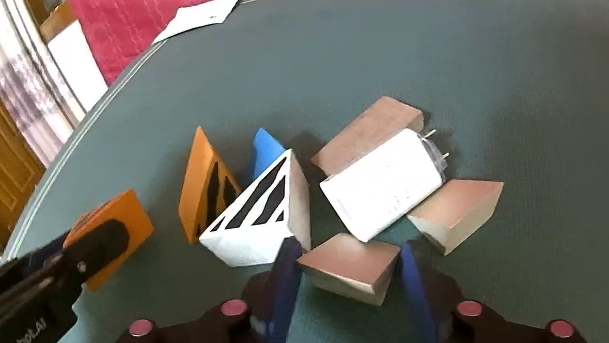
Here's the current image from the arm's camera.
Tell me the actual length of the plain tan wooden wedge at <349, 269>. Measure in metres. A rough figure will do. 0.04 meters
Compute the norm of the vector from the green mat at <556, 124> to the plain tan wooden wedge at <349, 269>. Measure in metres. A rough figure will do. 0.14 meters
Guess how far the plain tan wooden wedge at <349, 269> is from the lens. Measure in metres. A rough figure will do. 0.11 meters
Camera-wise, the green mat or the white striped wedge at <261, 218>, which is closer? The white striped wedge
